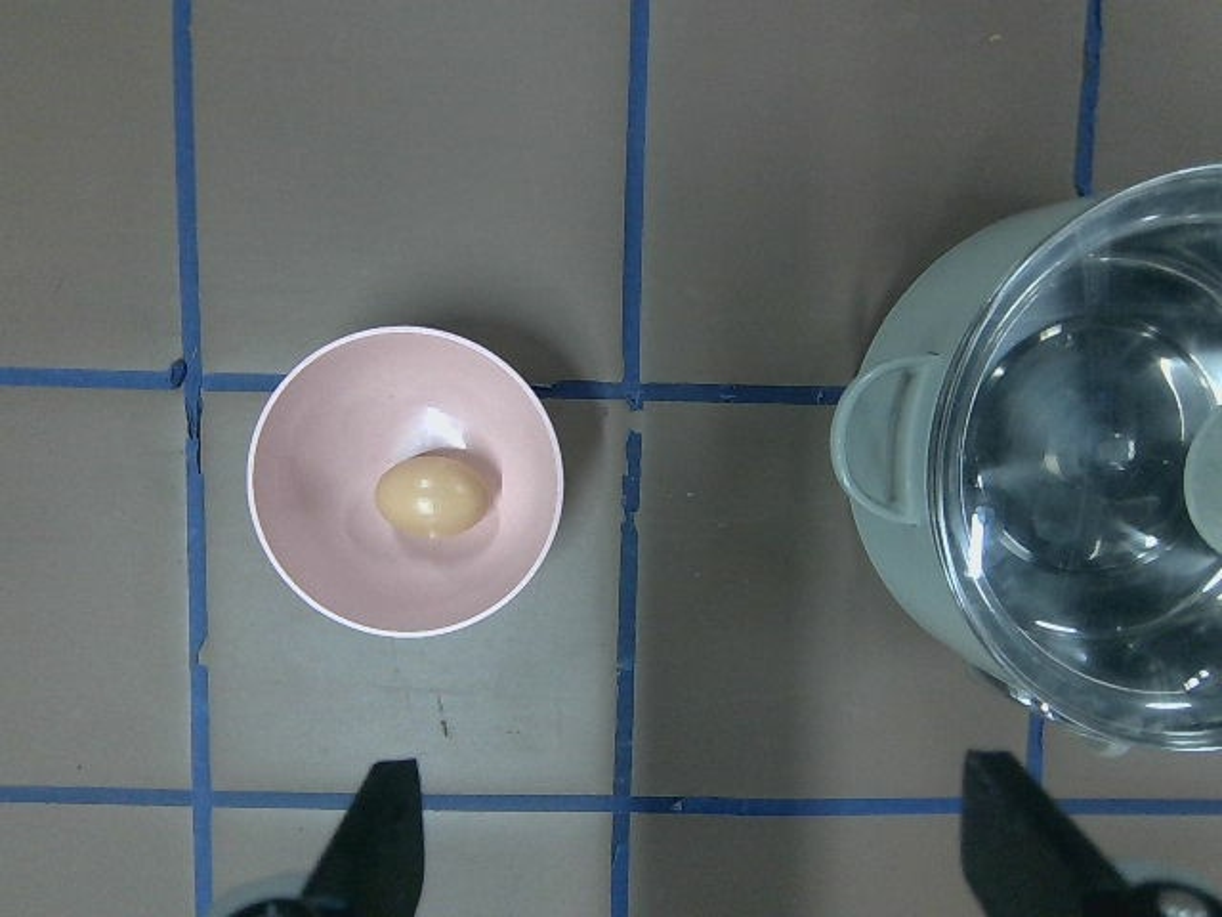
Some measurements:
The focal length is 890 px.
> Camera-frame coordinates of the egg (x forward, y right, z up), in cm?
44.8, -9.3, -1.8
